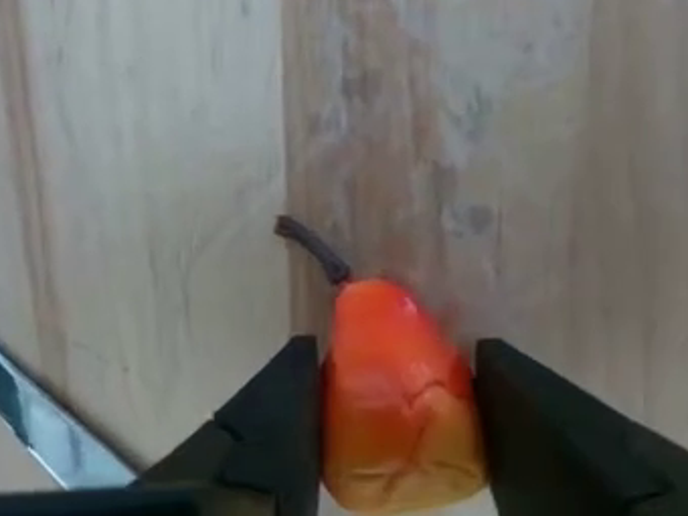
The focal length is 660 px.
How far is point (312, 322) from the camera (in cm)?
10.9
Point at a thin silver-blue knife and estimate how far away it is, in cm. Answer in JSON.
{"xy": [21, 407], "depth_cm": 11.8}
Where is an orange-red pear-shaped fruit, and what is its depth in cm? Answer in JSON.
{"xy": [389, 413], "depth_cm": 8.6}
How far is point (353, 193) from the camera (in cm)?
10.3
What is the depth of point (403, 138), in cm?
10.0
